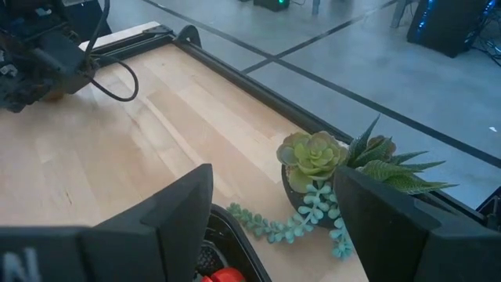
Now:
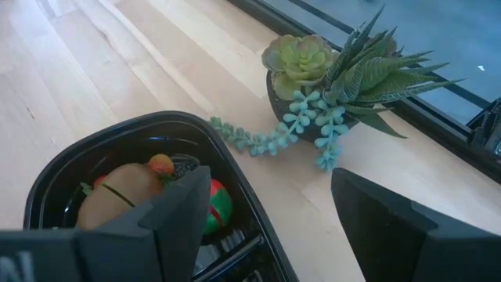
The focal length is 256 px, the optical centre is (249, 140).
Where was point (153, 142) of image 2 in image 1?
hidden
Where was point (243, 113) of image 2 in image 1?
[260, 199]
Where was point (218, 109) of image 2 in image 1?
[237, 195]
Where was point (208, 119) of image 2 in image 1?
[228, 205]
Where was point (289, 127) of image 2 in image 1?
[304, 218]
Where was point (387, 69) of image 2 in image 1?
[387, 173]
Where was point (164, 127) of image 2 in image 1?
hidden
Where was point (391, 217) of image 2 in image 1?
on the gripper
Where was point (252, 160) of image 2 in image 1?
[270, 247]
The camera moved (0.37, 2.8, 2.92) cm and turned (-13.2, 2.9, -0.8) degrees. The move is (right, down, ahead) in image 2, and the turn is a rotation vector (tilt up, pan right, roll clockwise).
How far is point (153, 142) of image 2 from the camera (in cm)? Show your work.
Match in image 1: hidden, so can't triangulate
Depth ≈ 23.7 cm
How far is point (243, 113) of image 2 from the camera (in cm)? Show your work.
Match in image 1: (260, 199)
Lens distortion: small
Corrected for the turn = (260, 199) rotated by (13.2, -2.9, 0.8) degrees = (246, 139)
Shift in y = 139 - 113 = 26 px
Pixels from centre = 139 - 140 = -1 px
Depth = (focal length × move down - pixels from centre × move ahead) / shift = (256 × 2.8 - (-1) × 2.92) / 26 = (716.8 - (-2.92)) / 26 = 719.72 / 26 = 27.7 cm
